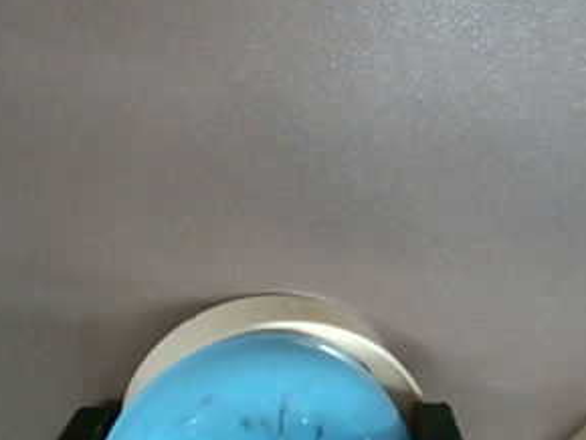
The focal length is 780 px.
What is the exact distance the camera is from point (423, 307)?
16.1 centimetres

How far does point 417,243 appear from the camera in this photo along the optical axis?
15.7 cm

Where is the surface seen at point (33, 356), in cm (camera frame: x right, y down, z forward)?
(-5.0, 2.6, 15.3)

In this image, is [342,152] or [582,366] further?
[582,366]

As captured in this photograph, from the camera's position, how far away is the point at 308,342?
5.58 inches

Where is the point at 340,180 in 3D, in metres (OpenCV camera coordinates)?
(0.009, -0.008, 0.151)

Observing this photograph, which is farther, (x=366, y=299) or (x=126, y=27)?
(x=366, y=299)

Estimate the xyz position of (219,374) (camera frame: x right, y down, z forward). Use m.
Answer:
(-0.012, 0.025, 0.132)

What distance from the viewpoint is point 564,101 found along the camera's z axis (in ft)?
0.501

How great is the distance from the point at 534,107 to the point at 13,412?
0.118 m

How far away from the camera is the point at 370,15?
0.470ft

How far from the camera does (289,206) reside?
0.152m

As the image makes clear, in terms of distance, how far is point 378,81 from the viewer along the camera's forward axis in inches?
5.78

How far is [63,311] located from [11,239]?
0.017m

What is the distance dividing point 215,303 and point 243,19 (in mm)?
55

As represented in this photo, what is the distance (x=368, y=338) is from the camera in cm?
15.5

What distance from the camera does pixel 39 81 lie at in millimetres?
139

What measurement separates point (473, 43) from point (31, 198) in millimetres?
88

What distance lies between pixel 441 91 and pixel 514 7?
2.1 centimetres

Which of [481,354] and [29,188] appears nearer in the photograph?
[29,188]

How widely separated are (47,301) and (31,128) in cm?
3.3
